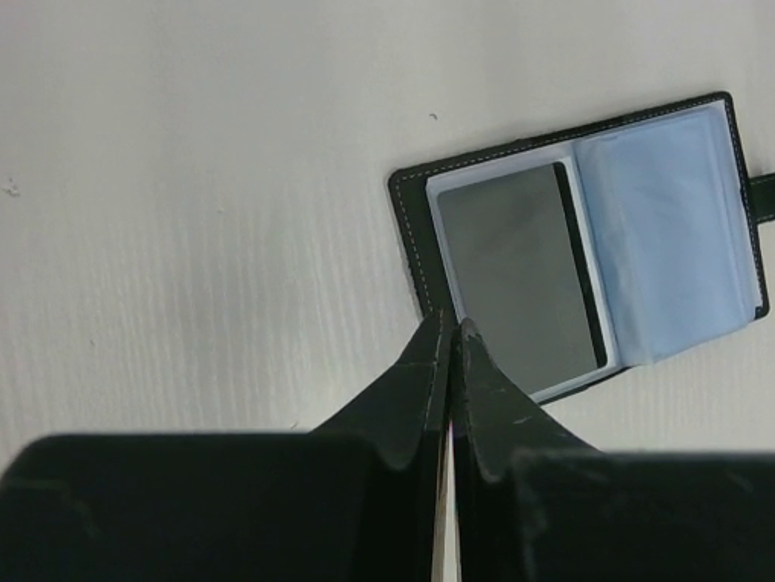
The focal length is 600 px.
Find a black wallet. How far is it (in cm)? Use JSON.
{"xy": [597, 249], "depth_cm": 23.7}
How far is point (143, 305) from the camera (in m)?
0.197
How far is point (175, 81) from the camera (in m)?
0.195
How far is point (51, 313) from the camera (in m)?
0.189
